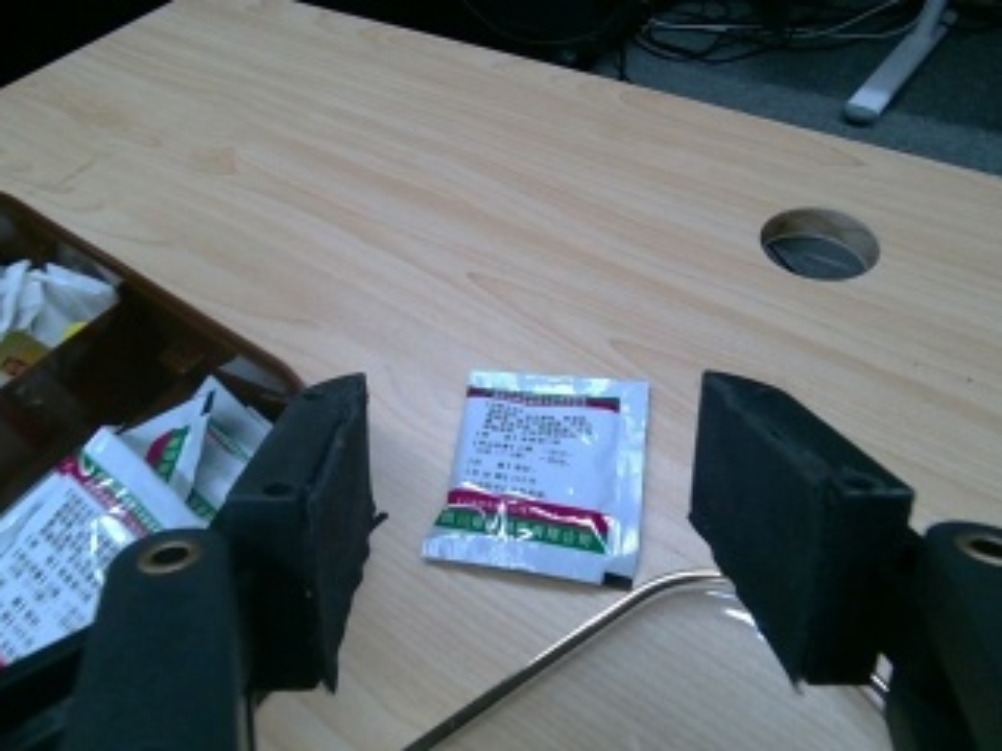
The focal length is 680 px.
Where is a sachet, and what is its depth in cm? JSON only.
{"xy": [540, 474], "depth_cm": 23.9}
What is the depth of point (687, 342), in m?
0.28
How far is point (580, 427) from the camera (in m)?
0.25
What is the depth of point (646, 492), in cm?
23.8
